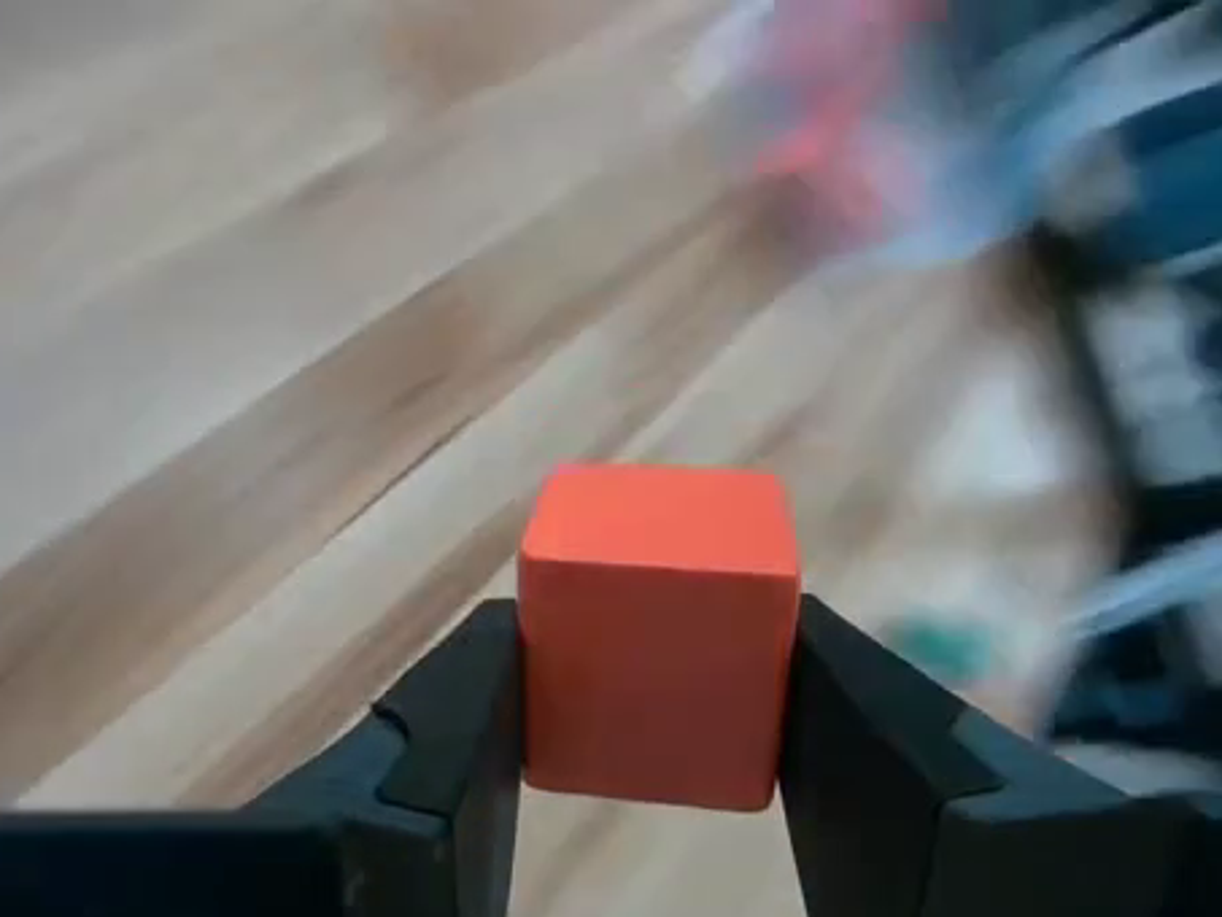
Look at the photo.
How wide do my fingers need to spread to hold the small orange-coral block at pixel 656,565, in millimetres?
Approx. 29 mm
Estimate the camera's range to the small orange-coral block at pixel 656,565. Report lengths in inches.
Approx. 3.6 in
